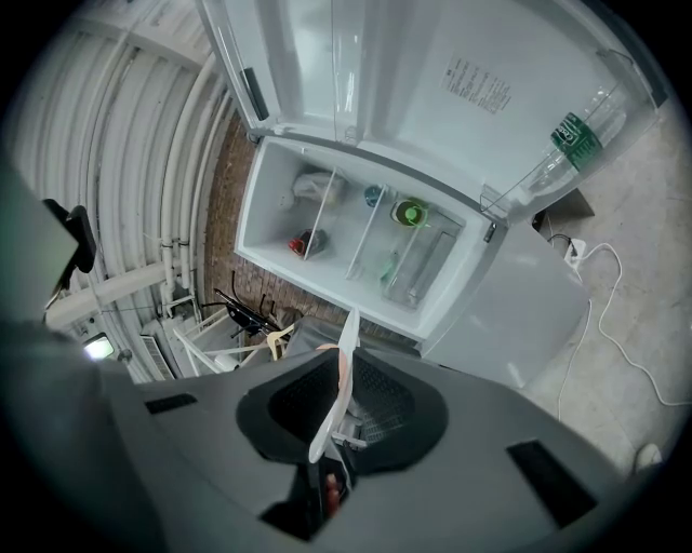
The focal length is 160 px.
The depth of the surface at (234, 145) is 39.2 in.
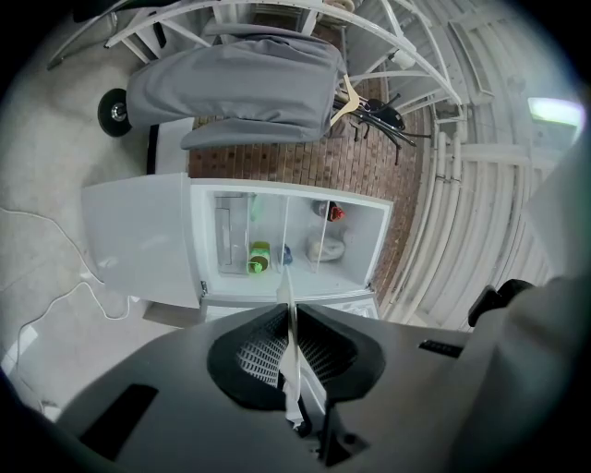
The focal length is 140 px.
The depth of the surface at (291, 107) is 16.8 in.
